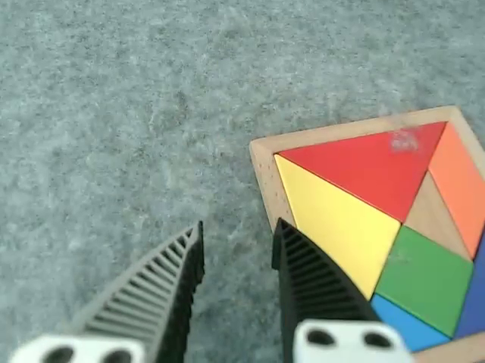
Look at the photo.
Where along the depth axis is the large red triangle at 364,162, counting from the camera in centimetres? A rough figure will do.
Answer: Approximately 17 centimetres
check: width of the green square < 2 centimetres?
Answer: No
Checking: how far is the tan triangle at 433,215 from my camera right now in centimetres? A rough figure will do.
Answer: Approximately 17 centimetres
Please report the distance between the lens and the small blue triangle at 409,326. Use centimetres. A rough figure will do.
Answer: Approximately 14 centimetres
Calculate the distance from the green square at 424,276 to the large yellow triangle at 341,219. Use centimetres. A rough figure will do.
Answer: Approximately 4 centimetres
